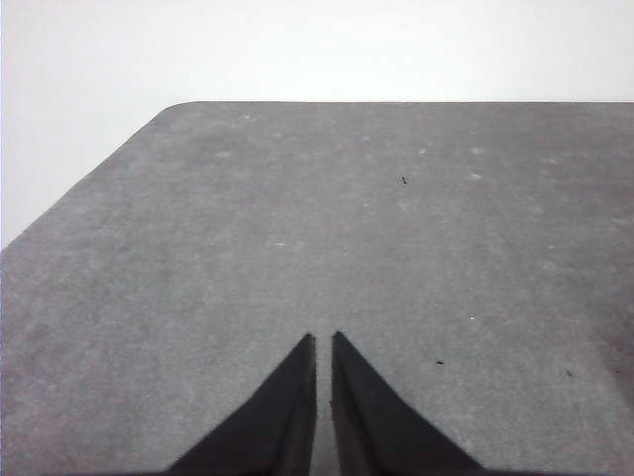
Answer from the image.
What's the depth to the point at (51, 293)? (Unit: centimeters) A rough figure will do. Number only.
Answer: 33
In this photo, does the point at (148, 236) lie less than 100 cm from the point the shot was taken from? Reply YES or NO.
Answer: YES
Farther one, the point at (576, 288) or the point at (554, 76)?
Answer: point at (554, 76)
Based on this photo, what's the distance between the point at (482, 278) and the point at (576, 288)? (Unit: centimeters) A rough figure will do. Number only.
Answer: 6
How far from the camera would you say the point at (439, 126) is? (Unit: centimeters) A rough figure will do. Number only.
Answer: 62
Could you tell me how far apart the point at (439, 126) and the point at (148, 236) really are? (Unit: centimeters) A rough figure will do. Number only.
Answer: 41
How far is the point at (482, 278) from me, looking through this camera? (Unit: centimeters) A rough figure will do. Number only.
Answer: 34
